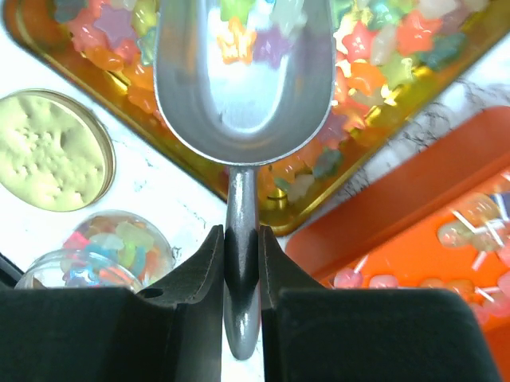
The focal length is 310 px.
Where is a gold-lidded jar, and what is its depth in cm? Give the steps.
Pixel: (57, 155)
Edge pixels: (57, 93), (57, 211)
Apparent span = 211 − 93 = 118 px
Real span ≈ 8.2 cm
Depth = focal length × real span / apparent span = 310 × 8.2 / 118 = 21.5 cm
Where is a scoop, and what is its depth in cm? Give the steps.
Pixel: (243, 115)
Edge pixels: (245, 64), (245, 359)
Apparent span = 359 − 64 = 295 px
Real span ≈ 13.7 cm
Depth = focal length × real span / apparent span = 310 × 13.7 / 295 = 14.4 cm
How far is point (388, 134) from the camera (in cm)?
16.6
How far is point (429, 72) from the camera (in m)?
0.163
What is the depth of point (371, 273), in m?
0.243
